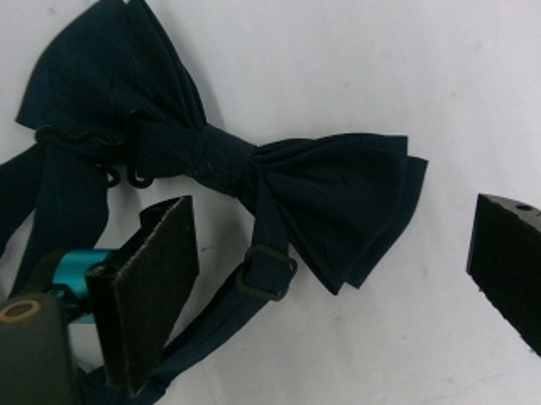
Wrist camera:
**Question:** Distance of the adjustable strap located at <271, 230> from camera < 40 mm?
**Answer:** no

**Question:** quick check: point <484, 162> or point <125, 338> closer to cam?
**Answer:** Pretty sure it's point <125, 338>.

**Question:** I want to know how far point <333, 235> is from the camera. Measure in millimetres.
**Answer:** 96 mm from the camera.

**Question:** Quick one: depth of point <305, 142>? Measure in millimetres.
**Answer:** Maybe 94 mm.

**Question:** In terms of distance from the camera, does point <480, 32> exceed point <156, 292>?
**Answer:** yes

